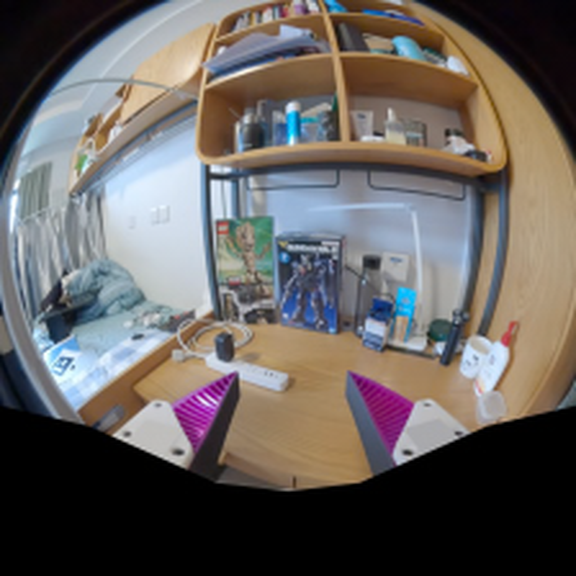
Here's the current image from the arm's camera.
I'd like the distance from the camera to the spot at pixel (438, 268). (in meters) 0.647m
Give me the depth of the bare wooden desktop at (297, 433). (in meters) 0.365m
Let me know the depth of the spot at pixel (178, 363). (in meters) 0.557m
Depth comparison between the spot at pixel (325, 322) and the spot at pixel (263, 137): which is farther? The spot at pixel (325, 322)
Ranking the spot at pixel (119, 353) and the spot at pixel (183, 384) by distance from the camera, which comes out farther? The spot at pixel (119, 353)
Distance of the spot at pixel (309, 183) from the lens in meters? 0.732m
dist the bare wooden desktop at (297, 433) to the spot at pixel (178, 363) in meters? 0.385m
